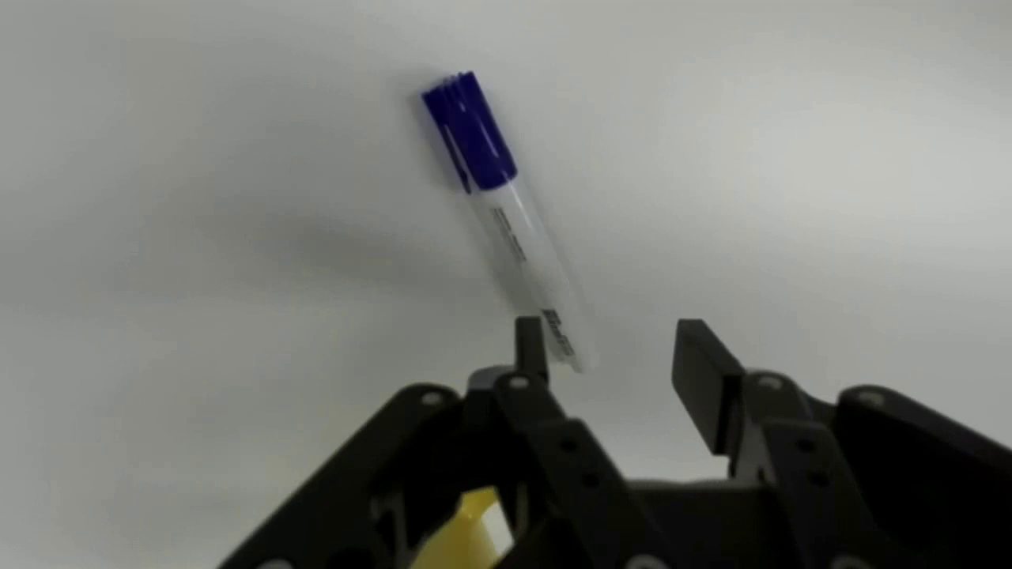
[request] So how far away from us is the pen in this picture?
[reply] 19.4 cm.
[request] Quick one: is the pen under 3 cm wide?
[reply] Yep.
